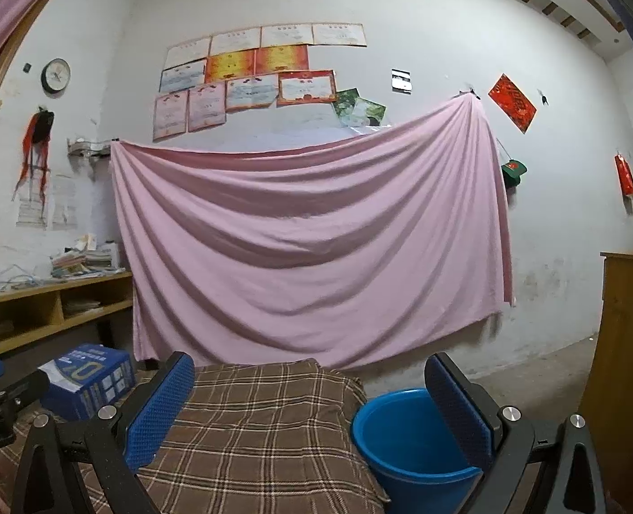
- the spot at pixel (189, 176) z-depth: 43 in.
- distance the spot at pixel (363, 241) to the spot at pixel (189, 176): 32 in.
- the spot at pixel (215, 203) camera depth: 44 in.
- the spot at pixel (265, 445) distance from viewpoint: 12 in.
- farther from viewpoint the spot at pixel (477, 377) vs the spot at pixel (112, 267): The spot at pixel (477, 377).
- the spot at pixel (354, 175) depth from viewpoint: 45 in.
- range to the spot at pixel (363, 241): 45 in.
